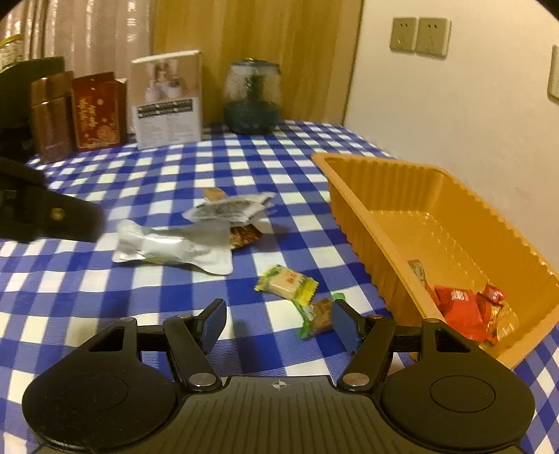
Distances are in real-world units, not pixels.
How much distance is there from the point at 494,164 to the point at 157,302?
1.579 feet

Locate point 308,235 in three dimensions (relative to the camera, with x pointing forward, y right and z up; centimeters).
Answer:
(27.4, 3.2, 0.6)

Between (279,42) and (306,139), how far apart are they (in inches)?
10.59

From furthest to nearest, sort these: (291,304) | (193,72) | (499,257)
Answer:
(193,72), (499,257), (291,304)

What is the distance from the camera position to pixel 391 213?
12.81 inches

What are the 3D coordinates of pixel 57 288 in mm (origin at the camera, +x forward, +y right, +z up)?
(178, -208, -45)

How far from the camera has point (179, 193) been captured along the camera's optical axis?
1.055 ft

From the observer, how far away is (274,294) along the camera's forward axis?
20.8cm

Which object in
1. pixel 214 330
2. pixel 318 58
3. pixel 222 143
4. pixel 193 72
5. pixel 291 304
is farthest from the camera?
pixel 318 58

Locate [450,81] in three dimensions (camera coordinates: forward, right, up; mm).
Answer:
(331, 313, 292)

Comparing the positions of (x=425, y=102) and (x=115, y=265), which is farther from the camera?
(x=425, y=102)

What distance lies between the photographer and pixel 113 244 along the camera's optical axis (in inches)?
9.27

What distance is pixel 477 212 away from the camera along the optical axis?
0.26 metres

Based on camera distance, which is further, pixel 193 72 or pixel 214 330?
pixel 193 72

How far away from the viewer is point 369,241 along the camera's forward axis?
0.21 m

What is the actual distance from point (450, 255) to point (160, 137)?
528 mm

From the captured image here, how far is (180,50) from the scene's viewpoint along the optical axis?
451 millimetres

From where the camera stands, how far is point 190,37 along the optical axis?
43.8 cm

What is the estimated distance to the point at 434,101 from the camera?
1.258 ft

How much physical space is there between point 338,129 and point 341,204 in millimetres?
486

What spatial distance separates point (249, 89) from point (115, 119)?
11.31 inches

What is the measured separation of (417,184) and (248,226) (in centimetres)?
24.6

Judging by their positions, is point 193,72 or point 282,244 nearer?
point 282,244
